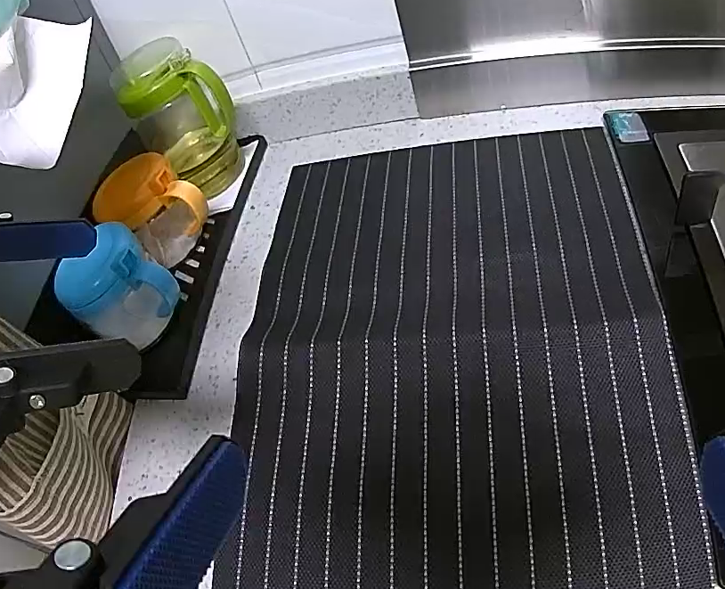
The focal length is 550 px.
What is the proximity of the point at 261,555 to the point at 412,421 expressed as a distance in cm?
13.2

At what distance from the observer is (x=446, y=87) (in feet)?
1.627

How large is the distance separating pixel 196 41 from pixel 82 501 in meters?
0.421

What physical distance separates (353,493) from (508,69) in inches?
15.28

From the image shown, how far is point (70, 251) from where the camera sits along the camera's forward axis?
24.2 cm

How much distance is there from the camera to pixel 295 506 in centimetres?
33.1

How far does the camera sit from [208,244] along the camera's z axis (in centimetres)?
50.2

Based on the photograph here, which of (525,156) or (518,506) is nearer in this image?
(518,506)

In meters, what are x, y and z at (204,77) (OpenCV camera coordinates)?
(-0.145, -0.186, 0.444)

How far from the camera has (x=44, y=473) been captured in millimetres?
295

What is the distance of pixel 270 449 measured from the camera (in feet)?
1.184

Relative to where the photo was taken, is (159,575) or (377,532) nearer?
(159,575)

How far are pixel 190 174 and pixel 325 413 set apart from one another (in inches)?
11.35

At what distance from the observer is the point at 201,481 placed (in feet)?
0.313

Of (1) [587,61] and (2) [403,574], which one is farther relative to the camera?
(1) [587,61]

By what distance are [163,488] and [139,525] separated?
322mm

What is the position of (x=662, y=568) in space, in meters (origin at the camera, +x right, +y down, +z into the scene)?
(0.156, 0.153, 0.240)

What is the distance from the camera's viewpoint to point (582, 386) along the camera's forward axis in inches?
12.59

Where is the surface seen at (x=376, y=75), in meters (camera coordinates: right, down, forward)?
(0.008, -0.208, 0.496)

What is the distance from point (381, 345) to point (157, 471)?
0.195 meters

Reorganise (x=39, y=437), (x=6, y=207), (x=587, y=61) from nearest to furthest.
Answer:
(x=39, y=437) < (x=6, y=207) < (x=587, y=61)

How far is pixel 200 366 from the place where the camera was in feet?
1.383

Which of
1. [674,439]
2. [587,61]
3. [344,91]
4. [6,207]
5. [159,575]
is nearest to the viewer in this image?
[159,575]
